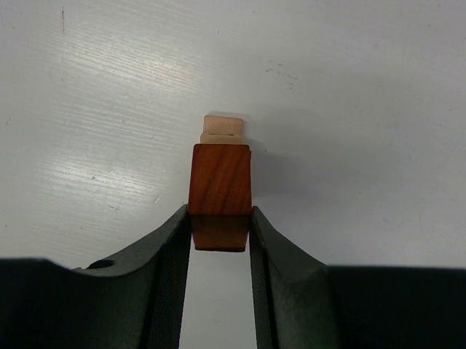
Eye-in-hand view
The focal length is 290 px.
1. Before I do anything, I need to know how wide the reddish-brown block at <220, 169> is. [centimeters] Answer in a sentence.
The real-world width of the reddish-brown block at <220, 169> is close to 2.9cm.
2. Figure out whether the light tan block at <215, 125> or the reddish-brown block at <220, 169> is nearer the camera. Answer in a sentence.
Between the reddish-brown block at <220, 169> and the light tan block at <215, 125>, the one that comes first in depth is the reddish-brown block.
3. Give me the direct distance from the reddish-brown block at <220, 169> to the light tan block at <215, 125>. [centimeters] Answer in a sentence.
The light tan block at <215, 125> lies at a distance from the reddish-brown block at <220, 169> of about 8.8cm.
